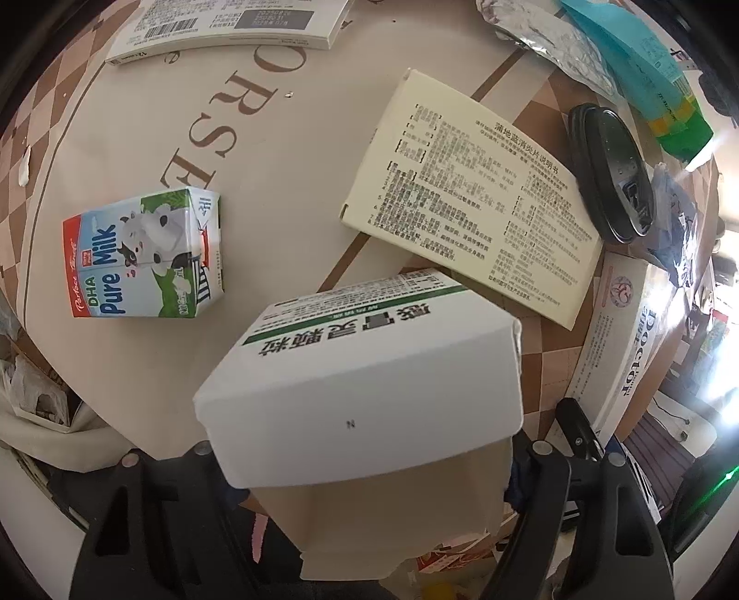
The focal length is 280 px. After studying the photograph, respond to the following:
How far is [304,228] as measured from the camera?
0.548ft

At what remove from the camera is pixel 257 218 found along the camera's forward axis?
162 mm

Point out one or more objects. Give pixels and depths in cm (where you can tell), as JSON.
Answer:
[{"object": "milk carton", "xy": [142, 258]}, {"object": "teal pouch", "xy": [637, 60]}, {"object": "cream printed box", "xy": [470, 203]}, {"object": "white-and-green medicine box", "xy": [360, 383], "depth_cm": 5.6}]

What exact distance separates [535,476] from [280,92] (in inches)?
9.20

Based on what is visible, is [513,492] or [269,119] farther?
[269,119]

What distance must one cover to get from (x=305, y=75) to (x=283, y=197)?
0.089 meters

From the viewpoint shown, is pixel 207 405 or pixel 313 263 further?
pixel 313 263

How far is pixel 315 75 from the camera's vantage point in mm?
134

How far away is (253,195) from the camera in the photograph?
15.8 cm

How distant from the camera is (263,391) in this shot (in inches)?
2.22

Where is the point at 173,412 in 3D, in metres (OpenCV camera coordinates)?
(-0.178, 0.089, 0.198)

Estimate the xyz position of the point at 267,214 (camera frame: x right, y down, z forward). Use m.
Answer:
(-0.066, -0.063, 0.162)

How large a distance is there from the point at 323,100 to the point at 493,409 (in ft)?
0.618

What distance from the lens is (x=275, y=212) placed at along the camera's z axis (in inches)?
6.39

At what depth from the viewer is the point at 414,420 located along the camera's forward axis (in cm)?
5.6

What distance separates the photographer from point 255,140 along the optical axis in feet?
0.478

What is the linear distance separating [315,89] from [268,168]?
0.063m
